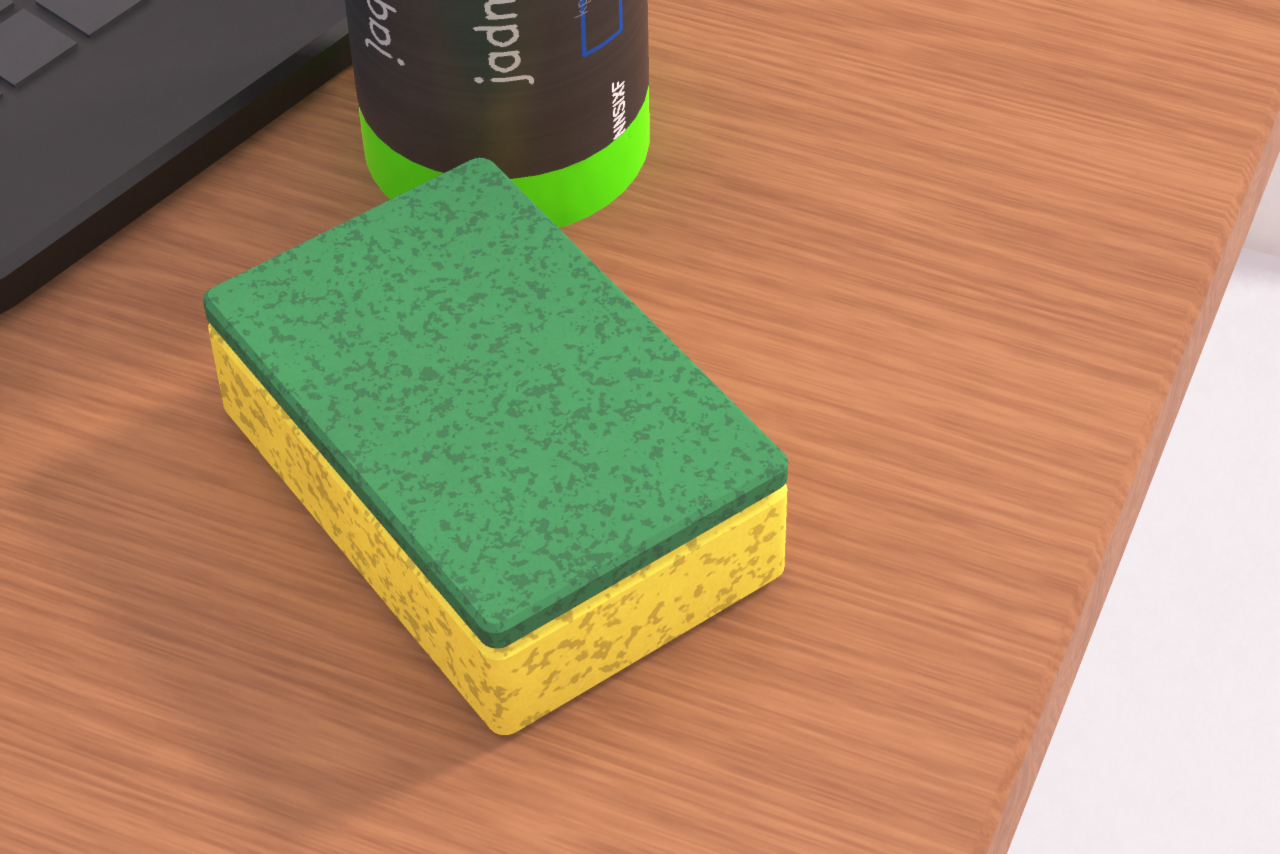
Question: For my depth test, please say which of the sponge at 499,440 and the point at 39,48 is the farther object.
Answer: the point at 39,48

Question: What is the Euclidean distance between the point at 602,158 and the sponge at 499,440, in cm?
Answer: approximately 8.8cm

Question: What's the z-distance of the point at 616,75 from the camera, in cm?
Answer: approximately 49.9cm

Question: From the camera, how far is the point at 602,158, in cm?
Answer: approximately 51.0cm

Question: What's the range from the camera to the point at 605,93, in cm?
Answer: approximately 49.9cm

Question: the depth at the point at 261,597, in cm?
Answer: approximately 46.0cm

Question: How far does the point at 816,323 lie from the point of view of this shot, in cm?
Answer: approximately 49.9cm

